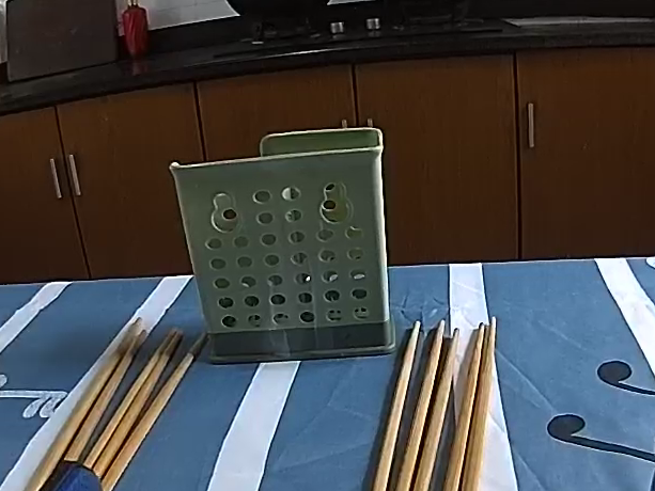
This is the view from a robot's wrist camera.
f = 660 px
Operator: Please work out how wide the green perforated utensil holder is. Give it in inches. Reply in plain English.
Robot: Looks like 4.9 in.
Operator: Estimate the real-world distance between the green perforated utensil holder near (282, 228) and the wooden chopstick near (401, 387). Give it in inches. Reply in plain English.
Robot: I'd say 4.7 in.
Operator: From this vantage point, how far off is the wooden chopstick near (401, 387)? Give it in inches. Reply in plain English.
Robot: It's 15.2 in away.
